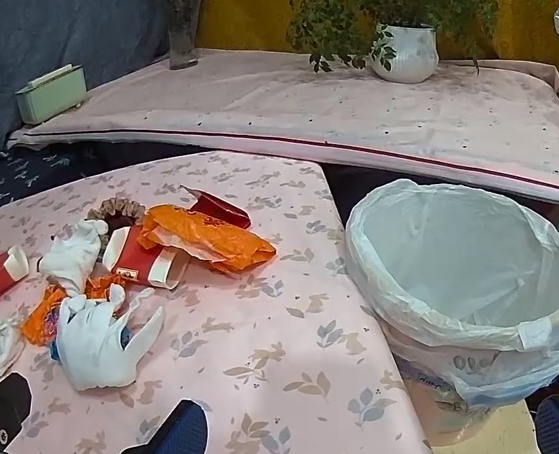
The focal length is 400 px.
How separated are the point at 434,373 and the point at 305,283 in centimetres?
14.7

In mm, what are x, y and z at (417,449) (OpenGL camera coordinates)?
(87, -146, -228)

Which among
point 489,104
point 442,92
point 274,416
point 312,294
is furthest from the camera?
point 442,92

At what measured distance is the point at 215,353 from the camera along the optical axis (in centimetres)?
32.2

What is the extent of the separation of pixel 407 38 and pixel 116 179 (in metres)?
0.649

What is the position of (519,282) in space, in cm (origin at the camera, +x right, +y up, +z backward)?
(29.8, -6.4, -44.2)

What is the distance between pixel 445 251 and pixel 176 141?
49.1 centimetres

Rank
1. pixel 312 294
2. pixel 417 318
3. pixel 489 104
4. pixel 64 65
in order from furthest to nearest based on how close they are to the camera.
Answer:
pixel 64 65
pixel 489 104
pixel 312 294
pixel 417 318

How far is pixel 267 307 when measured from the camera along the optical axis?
36.0cm

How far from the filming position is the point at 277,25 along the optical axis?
1235mm

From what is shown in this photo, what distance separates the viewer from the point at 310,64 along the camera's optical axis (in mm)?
1068

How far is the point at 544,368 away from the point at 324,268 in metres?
0.237

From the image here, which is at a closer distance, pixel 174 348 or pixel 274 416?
pixel 274 416

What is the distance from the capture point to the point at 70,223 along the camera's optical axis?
545 mm

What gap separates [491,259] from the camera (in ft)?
1.565

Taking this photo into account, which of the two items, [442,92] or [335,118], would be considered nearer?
[335,118]

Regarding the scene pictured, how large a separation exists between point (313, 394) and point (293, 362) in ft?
0.112

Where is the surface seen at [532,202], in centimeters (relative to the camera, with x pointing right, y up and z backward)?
(34.5, 4.5, -48.5)

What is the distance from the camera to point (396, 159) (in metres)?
0.547

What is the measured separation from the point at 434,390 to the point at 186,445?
335 millimetres

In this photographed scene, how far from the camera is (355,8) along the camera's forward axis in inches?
32.78

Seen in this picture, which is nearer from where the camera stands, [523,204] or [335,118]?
[523,204]

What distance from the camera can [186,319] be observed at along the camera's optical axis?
359 millimetres
